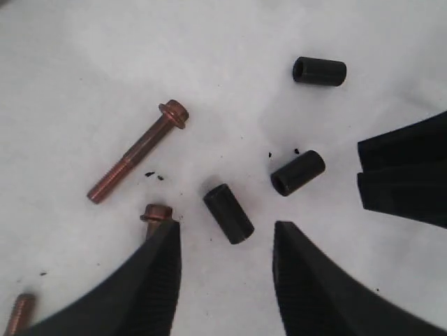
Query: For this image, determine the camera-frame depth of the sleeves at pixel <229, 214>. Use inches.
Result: 8.2
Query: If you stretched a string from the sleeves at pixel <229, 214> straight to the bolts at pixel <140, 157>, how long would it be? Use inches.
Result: 2.4
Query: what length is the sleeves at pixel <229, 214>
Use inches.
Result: 1.4
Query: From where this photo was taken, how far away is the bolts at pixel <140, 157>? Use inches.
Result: 7.9
